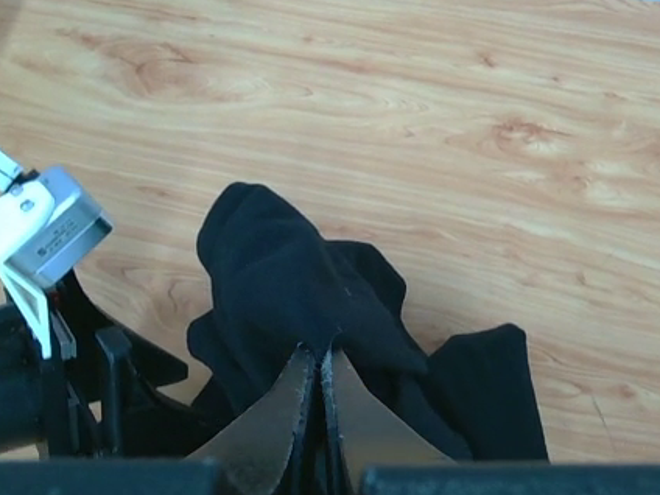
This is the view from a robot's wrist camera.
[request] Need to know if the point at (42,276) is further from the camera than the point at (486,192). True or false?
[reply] false
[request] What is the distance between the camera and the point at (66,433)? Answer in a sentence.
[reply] The depth is 27 cm.
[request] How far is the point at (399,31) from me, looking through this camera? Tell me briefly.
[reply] Maybe 52 cm.
